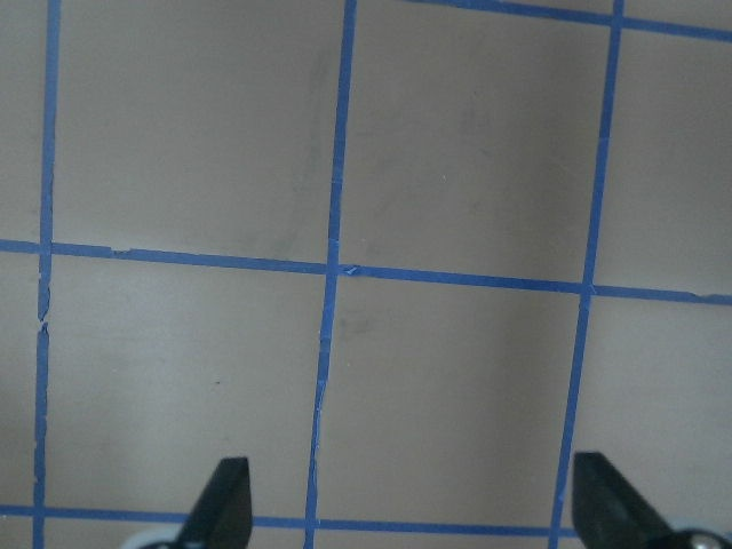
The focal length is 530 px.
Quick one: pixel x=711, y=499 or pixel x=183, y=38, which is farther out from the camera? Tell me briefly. Pixel x=711, y=499, by depth.
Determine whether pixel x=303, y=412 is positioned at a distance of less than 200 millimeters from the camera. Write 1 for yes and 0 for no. 0
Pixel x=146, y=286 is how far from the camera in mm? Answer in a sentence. I'd estimate 462 millimeters.
